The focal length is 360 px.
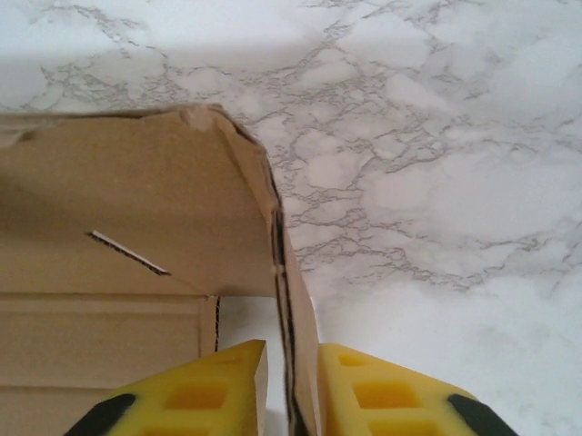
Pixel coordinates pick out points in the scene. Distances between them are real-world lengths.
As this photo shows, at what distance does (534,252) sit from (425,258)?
0.192 ft

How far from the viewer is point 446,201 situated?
0.20m

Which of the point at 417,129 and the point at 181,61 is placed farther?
the point at 181,61

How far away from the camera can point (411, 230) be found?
0.663 ft

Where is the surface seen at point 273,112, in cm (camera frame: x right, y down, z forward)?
(-1.1, -7.0, 23.0)

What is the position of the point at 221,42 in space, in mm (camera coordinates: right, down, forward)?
(-49, -125, 249)

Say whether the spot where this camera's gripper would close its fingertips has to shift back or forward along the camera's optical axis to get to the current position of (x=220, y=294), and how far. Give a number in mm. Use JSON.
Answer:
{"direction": "forward", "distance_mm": 105}

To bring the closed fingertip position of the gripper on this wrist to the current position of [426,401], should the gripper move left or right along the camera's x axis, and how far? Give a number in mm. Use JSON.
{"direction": "right", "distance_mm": 23}

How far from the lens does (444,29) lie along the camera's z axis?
0.23 metres

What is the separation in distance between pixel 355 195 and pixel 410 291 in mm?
62

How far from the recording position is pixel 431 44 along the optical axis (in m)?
0.23

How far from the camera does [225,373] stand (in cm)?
7.2

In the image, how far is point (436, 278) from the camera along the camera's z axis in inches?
7.63

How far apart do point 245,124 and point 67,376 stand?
0.577 ft

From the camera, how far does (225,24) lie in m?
0.25

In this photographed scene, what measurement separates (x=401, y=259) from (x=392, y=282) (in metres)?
0.01

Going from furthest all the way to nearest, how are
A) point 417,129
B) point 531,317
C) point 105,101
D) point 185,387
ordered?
point 105,101, point 417,129, point 531,317, point 185,387

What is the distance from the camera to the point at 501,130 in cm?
21.3

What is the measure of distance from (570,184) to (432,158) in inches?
3.03

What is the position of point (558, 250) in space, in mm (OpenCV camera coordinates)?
(145, 16, 192)

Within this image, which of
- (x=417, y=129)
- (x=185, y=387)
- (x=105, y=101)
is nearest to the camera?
(x=185, y=387)

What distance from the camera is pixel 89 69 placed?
25.3 centimetres

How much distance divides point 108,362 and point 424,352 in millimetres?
167

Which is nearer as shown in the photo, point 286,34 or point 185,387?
point 185,387

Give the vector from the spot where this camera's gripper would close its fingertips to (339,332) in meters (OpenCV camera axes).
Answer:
(0.025, 0.024, 0.098)

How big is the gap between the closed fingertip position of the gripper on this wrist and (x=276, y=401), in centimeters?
10.9
